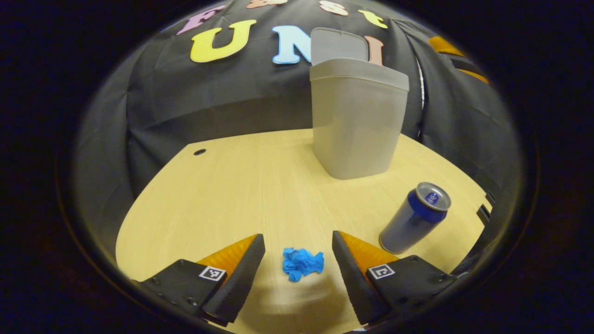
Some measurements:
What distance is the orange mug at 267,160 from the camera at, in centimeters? Not found.
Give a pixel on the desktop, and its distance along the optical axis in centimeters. 232,195, 31.5 cm
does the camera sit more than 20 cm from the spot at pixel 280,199 Yep.
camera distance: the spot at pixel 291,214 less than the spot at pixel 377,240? Nope.
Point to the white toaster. Can't see any white toaster.
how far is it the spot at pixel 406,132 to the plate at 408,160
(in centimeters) No plate visible.
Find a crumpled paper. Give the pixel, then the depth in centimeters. 302,263, 16.3 cm
